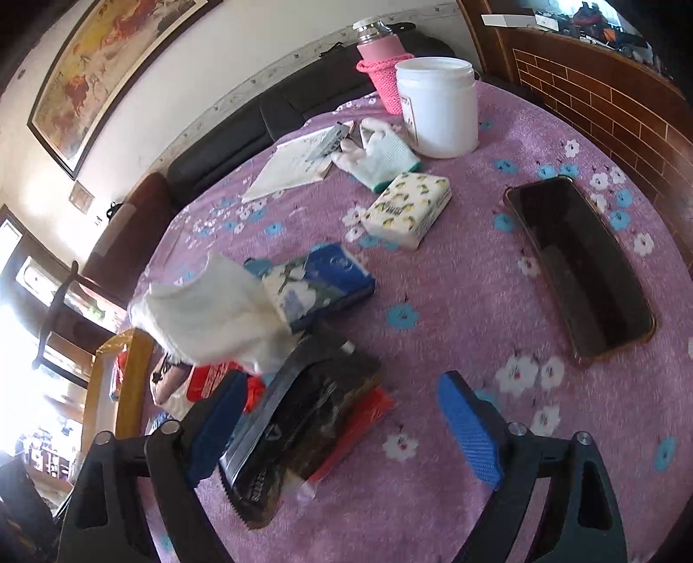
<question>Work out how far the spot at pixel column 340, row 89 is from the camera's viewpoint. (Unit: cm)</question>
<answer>101.9 centimeters</answer>
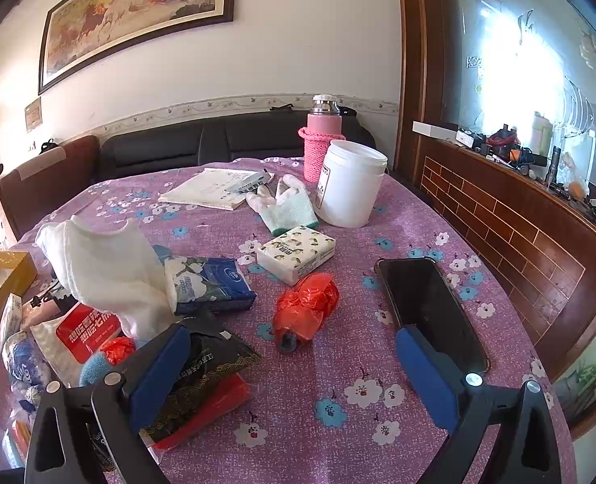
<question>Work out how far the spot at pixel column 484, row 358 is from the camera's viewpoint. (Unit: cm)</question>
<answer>14.8 centimeters</answer>
